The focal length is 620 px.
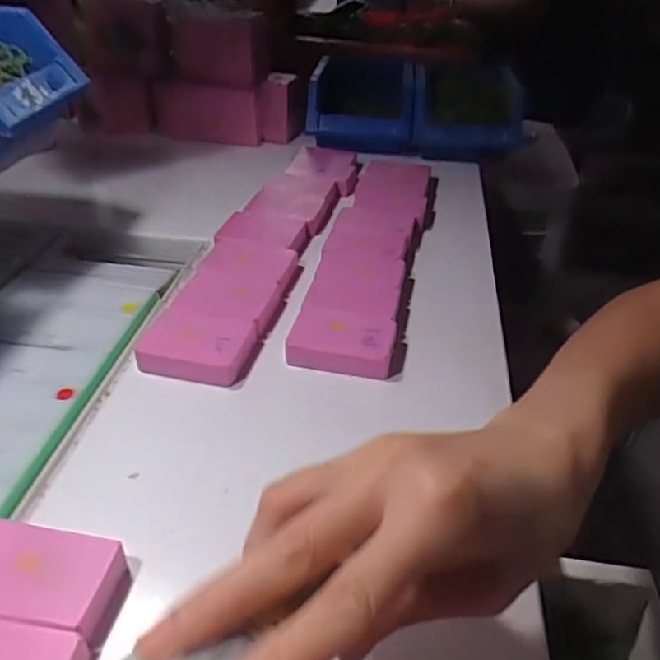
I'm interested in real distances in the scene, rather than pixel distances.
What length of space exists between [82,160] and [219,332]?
0.505 m

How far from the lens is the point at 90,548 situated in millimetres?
283

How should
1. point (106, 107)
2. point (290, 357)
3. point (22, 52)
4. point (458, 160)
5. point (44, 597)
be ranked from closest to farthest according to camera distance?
1. point (44, 597)
2. point (290, 357)
3. point (22, 52)
4. point (458, 160)
5. point (106, 107)

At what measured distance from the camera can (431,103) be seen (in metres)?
0.795

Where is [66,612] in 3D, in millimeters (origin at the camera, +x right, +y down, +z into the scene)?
(-110, 118, 259)

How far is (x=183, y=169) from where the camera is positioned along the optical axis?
75.3cm

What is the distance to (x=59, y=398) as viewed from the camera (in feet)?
1.237

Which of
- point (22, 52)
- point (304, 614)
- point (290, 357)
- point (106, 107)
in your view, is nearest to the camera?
point (304, 614)

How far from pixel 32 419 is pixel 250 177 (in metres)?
0.494

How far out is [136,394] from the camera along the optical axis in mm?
426

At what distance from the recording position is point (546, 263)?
3.066ft

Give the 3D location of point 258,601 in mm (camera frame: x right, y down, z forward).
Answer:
(-20, 77, 176)

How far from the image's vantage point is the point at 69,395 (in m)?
0.378

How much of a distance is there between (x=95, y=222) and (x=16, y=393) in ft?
0.849

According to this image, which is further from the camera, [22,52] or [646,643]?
[22,52]

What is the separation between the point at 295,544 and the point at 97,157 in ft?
2.420

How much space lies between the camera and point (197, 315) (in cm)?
43.5

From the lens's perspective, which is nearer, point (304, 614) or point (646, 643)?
point (304, 614)

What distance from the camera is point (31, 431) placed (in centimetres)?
35.4

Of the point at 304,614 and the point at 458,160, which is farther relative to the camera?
the point at 458,160

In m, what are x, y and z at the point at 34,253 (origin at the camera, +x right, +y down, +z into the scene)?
(-0.255, -0.066, 0.535)

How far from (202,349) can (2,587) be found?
0.590 ft

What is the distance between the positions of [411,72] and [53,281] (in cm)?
50.0
